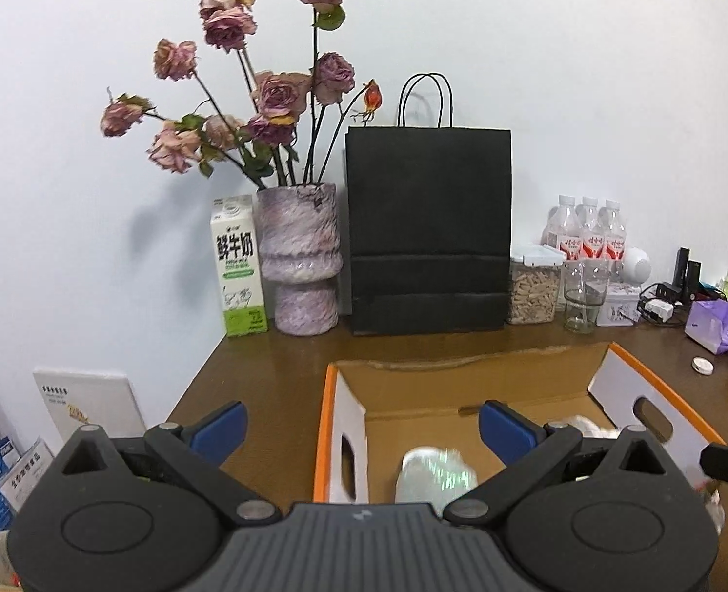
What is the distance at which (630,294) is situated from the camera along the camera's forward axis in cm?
55.8

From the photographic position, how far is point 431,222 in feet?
1.796

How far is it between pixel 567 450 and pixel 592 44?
2.783 ft

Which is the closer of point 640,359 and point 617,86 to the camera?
point 640,359

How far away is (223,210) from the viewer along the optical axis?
1.832 feet

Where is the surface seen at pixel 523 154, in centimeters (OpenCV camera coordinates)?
(30.3, -27.2, 61.2)

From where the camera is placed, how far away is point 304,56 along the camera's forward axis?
55.6 centimetres

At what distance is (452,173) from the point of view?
0.524 meters

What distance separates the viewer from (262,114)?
40.1 cm

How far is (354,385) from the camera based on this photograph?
36.7cm

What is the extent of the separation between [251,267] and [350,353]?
218 millimetres

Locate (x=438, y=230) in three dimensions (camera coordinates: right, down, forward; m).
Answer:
(0.115, -0.102, 0.550)

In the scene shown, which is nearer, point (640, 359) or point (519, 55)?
point (640, 359)

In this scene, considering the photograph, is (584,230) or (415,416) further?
(584,230)

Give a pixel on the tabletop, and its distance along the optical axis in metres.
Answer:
(279,377), 0.476 metres

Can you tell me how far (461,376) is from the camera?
36.8cm

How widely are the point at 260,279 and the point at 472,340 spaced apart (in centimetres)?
36.1

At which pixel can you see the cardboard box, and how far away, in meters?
(340, 412), 0.308 meters

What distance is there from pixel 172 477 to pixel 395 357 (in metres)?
0.464
